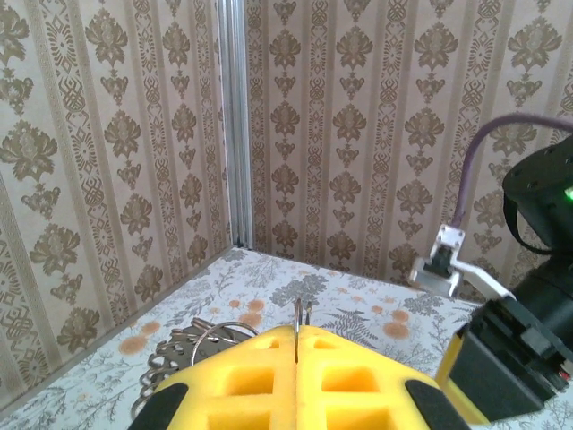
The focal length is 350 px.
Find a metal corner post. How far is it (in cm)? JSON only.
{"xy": [239, 151], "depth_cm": 80.1}
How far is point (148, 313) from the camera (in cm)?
59.9
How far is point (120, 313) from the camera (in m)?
0.595
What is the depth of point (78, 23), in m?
0.454
